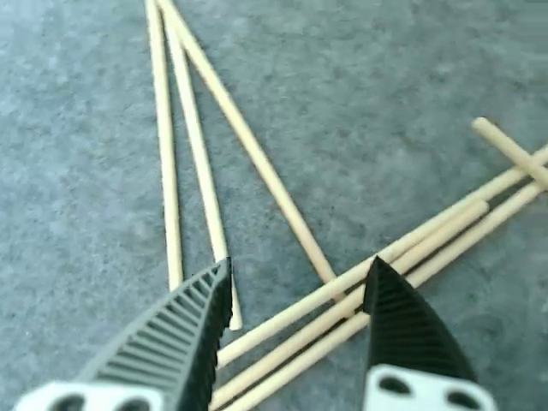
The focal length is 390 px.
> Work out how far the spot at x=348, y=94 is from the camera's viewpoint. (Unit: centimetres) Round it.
17 centimetres
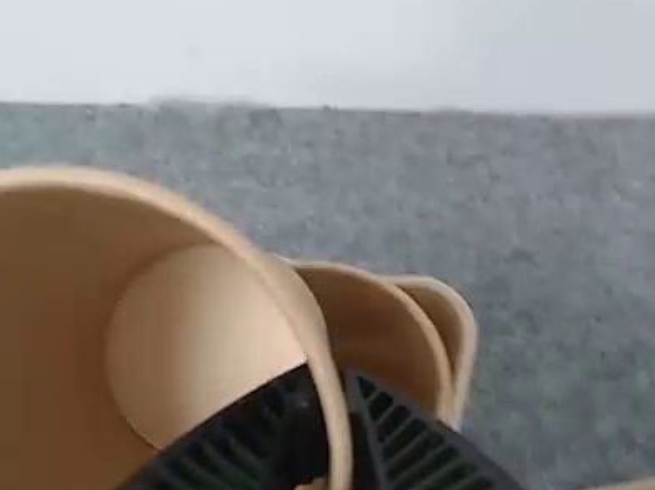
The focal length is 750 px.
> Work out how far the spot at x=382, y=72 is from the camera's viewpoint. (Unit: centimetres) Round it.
44 centimetres
